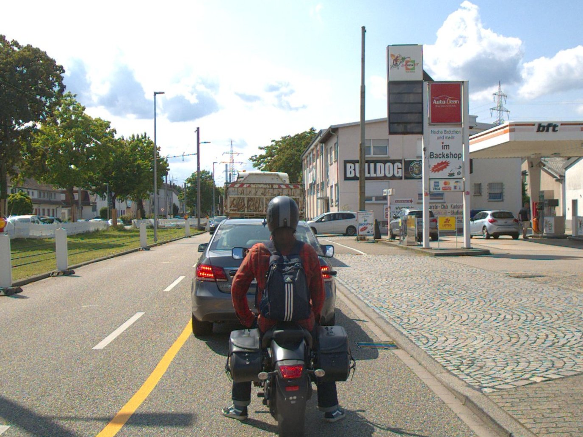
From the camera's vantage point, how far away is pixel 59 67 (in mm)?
42979

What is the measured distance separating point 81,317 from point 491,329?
614cm

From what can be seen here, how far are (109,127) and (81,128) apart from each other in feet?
14.8

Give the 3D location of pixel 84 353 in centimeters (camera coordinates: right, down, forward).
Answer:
(-233, 144, 764)

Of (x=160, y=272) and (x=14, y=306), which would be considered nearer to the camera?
(x=14, y=306)

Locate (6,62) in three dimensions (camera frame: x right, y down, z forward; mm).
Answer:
(-16180, -8431, 38438)

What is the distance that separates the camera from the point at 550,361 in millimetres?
7076

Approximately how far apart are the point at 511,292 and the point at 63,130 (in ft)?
160

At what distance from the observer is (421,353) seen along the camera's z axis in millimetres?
7762

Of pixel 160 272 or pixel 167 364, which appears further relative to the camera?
pixel 160 272

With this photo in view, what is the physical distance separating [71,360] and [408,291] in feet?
25.3

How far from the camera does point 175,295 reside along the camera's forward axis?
13029mm

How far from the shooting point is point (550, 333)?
8.38 m

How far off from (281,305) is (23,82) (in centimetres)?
3831

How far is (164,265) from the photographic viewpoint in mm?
20748

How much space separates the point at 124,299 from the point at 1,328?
3160mm

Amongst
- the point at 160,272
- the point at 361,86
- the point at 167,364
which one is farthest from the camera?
the point at 361,86

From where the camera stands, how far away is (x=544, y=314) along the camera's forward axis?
9825 millimetres

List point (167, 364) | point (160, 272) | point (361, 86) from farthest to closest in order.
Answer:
point (361, 86), point (160, 272), point (167, 364)

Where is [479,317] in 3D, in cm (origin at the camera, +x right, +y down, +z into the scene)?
(272, 137, 996)

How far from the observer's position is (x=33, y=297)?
43.9 feet

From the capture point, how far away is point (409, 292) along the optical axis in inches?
527
